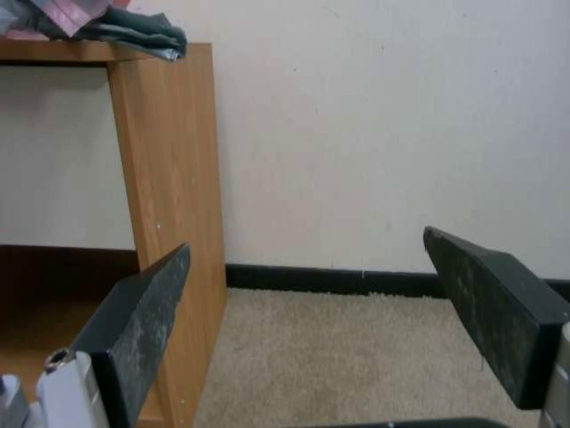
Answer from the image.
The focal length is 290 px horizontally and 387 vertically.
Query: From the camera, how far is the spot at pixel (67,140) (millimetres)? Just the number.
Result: 296
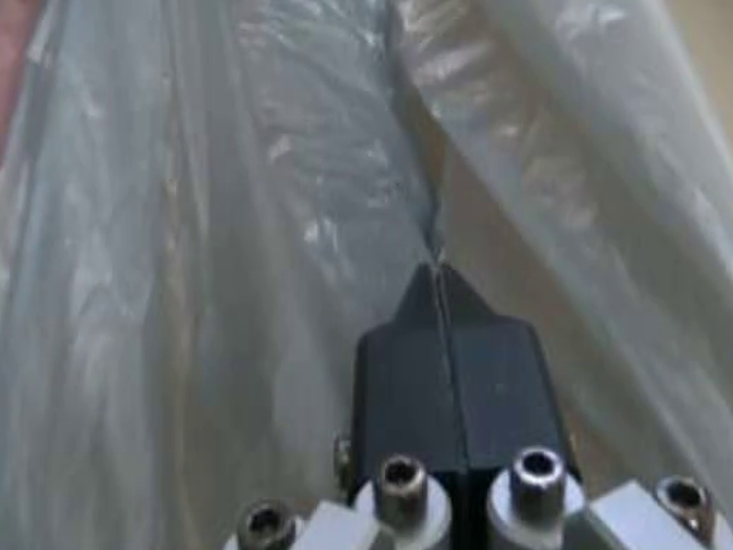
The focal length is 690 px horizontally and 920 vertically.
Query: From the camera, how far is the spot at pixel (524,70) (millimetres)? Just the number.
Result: 166
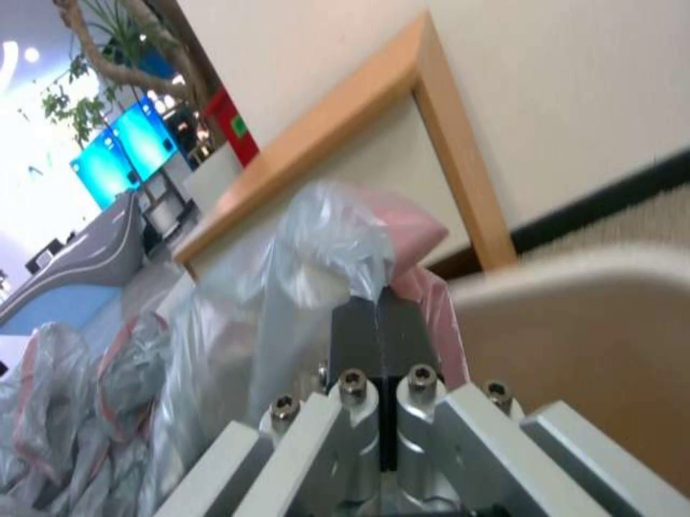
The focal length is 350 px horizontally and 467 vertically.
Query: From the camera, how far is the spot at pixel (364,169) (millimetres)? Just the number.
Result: 392
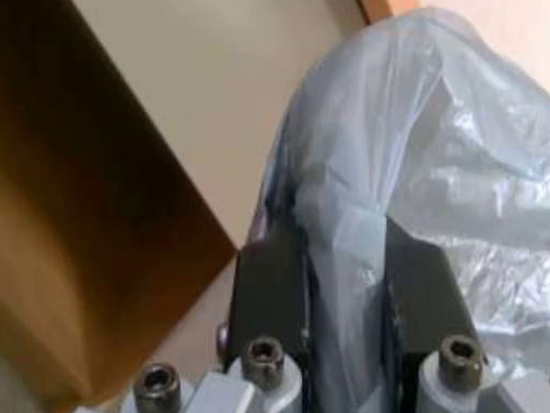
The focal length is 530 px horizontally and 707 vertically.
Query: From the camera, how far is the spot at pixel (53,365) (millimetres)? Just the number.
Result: 484
